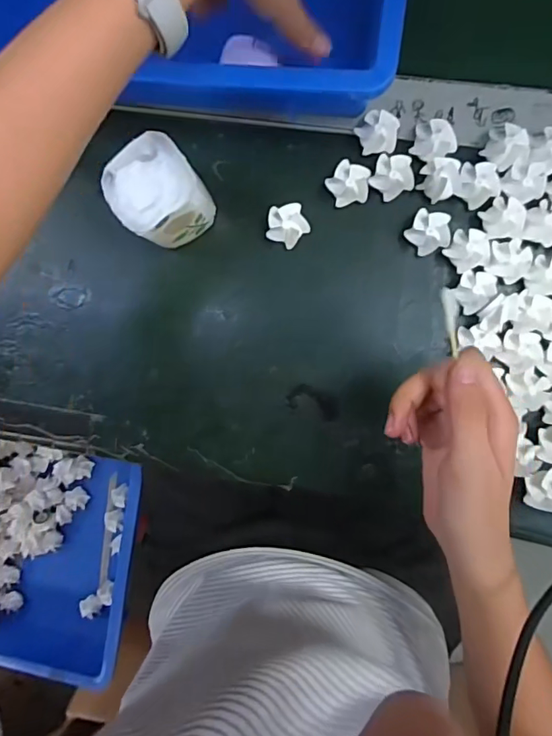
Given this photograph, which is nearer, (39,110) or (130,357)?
(39,110)

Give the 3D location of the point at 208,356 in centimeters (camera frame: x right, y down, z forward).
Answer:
(-5.9, -1.0, 43.0)

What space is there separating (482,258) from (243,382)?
0.217 metres

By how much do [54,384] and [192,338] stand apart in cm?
13.5

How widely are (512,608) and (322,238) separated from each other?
295mm

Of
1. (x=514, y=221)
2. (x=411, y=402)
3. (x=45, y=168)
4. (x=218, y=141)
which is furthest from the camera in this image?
(x=218, y=141)

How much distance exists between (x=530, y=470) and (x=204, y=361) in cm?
28.1

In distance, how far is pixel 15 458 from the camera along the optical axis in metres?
0.699

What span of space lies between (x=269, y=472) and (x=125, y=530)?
319 millimetres

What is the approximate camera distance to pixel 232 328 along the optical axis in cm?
42.5

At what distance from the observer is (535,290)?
14.91 inches

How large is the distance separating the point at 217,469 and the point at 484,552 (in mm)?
230

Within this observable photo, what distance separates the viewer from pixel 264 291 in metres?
0.418

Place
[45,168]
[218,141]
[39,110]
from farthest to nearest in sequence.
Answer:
[218,141], [45,168], [39,110]

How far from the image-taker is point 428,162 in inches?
15.16

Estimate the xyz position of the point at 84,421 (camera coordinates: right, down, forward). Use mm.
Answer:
(-175, 49, 443)

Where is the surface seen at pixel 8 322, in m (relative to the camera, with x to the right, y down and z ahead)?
(-0.246, -0.042, 0.446)

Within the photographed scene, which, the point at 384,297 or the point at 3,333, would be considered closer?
the point at 384,297

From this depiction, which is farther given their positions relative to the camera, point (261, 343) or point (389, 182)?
point (261, 343)

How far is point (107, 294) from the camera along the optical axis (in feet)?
1.431

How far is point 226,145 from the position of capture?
41.3 cm

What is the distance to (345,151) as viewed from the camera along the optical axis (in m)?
0.396

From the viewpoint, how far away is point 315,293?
40.8 centimetres
